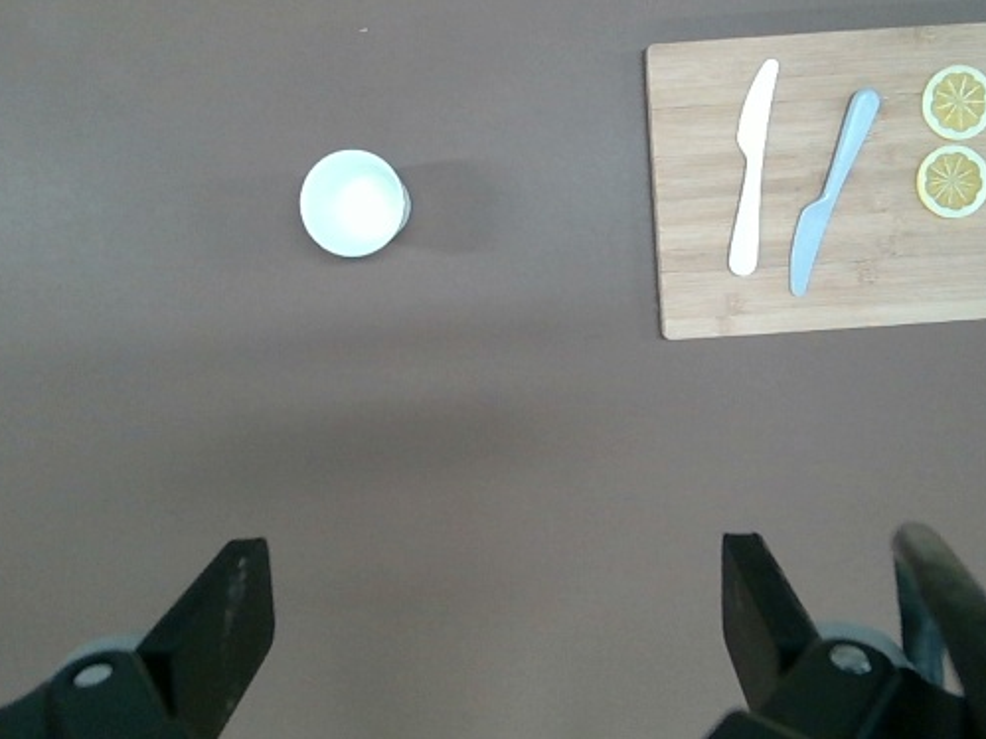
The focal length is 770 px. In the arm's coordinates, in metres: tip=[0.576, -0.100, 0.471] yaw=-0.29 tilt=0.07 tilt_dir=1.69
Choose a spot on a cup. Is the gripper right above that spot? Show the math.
Cup: pixel (354, 200)
Where the gripper would land: (545, 312)
Gap right in the picture: about -0.139 m
Gap up in the picture: about 0.092 m
Picture right, in the arm's axes = (cos(yaw), sin(yaw)) = (cos(-0.29), sin(-0.29)) = (0.958, -0.286)
Picture up, in the arm's axes = (-sin(yaw), cos(yaw)) = (0.286, 0.958)
Move = gap right * picture right + gap up * picture up = -0.139 * (0.958, -0.286) + 0.092 * (0.286, 0.958) = (-0.107, 0.128) m
New position = tip + move = (0.576, -0.100) + (-0.107, 0.128) = (0.469, 0.028) m
Length of the move = sqrt((-0.107)^2 + 0.128^2) = 0.167 m
Lined up (within 0.02 m)? 0.167 >= 0.02, so no
